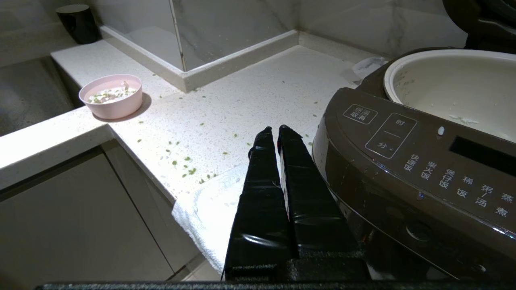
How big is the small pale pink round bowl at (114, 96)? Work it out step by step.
True span ≈ 11.7 cm
Edges: (82, 101), (142, 92)
Span in the image = √((142 - 82)² + (101 - 92)²) = 61 px
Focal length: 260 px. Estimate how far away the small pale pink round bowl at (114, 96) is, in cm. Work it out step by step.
Distance = focal length × true span / span in the image = 260 × 11.7 / 61 = 49.9 cm
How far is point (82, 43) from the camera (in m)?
0.814
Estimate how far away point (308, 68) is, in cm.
69.1
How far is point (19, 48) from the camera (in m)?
0.789
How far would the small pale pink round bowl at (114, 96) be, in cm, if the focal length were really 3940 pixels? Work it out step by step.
Distance = focal length × true span / span in the image = 3940 × 11.7 / 61 = 755.7 cm
